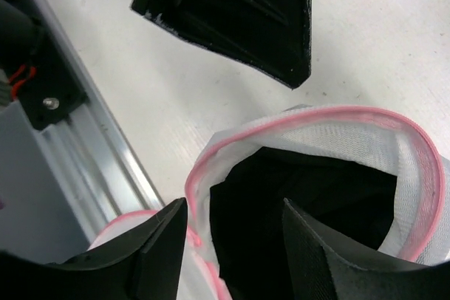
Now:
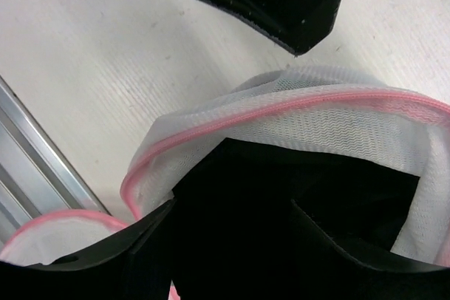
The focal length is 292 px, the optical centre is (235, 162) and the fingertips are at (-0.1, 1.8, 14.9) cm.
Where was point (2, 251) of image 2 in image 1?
[95, 240]
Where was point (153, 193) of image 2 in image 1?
[206, 188]
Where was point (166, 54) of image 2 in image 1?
[225, 101]
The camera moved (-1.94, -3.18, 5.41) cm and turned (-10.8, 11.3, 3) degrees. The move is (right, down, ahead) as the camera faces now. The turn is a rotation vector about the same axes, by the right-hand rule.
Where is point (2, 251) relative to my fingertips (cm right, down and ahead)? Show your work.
Same point in image 1: (95, 240)
Lens distortion: small
With the camera's turn undone = (95, 240) rotated by (10.8, -11.3, -3) degrees = (26, 198)
Shift in y = 198 - 251 = -53 px
Pixels from centre = 198 - 162 = 36 px
Depth = (focal length * move down - pixels from centre * move ahead) / shift = (292 * (-3.18) - 36 * 5.41) / (-53) = (-928.56 - 194.76) / (-53) = -1123.32 / (-53) = 21.2 cm
Right of the camera: about -17.2 cm
Down from the camera: about 6.5 cm
From the fingertips = (right, down, depth) - fingertips = (-17.2, 6.5, 21.2) - (-0.1, 1.8, 14.9) = (-17.1, 4.7, 6.3) cm
Between the fingers? no
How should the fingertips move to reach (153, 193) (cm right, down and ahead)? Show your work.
Same point in image 1: (206, 188)
Lens distortion: small
With the camera's turn undone = (206, 188) rotated by (10.8, -11.3, -3) degrees = (146, 136)
Shift in y = 136 - 193 = -57 px
Pixels from centre = 136 - 162 = -26 px
Depth = (focal length * move down - pixels from centre * move ahead) / shift = (292 * (-3.18) - (-26) * 5.41) / (-57) = (-928.56 - (-140.66)) / (-57) = -787.9 / (-57) = 13.8 cm
Right of the camera = (x - centre x) * depth / focal length = (153 - 235) * 13.8 / 292 = -3.9 cm
Down from the camera = (y - centre y) * depth / focal length = (193 - 162) * 13.8 / 292 = 1.5 cm
From the fingertips = (right, down, depth) - fingertips = (-3.9, 1.5, 13.8) - (-0.1, 1.8, 14.9) = (-3.8, -0.3, -1.1) cm
Between the fingers? maybe
